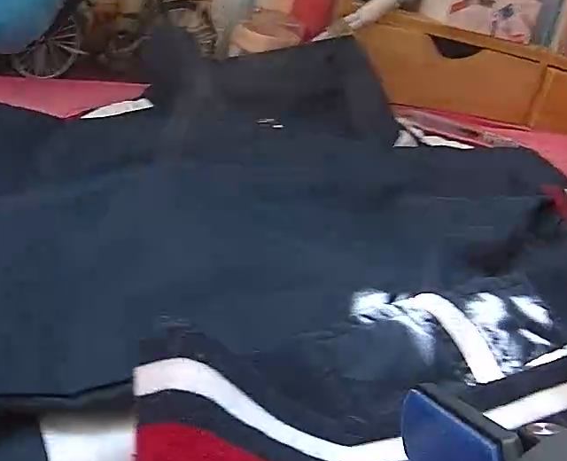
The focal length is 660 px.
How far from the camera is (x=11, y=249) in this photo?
0.227 meters

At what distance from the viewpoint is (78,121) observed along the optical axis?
1.141ft

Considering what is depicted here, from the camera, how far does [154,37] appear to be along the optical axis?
1.369ft

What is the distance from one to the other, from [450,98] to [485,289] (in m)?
0.346

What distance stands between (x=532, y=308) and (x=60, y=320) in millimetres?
210

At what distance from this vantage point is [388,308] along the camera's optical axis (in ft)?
0.859

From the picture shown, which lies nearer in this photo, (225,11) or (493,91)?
(225,11)

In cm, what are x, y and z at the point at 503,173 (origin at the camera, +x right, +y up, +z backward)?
(16.4, 4.2, -47.2)

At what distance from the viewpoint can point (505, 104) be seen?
24.91 inches

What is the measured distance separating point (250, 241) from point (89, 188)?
0.235ft

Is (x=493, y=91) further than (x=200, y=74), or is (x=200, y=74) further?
(x=493, y=91)

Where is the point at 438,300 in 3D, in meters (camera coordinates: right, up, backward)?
(0.066, -0.029, -0.276)

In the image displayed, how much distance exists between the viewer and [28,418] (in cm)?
18.6

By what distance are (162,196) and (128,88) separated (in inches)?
8.28

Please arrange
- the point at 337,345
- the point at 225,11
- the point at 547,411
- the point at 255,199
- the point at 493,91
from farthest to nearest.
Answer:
the point at 493,91
the point at 225,11
the point at 255,199
the point at 337,345
the point at 547,411

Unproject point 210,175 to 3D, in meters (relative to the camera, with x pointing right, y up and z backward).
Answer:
(-0.035, 0.026, -0.318)

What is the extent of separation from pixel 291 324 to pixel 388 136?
9.90 inches

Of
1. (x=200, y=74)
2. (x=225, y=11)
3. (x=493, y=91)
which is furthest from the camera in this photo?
(x=493, y=91)

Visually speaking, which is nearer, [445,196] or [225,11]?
[445,196]

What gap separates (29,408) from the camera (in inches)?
7.12

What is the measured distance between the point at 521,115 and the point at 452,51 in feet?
0.403

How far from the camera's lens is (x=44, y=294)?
8.47 inches

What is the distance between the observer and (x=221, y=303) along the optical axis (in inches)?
9.47
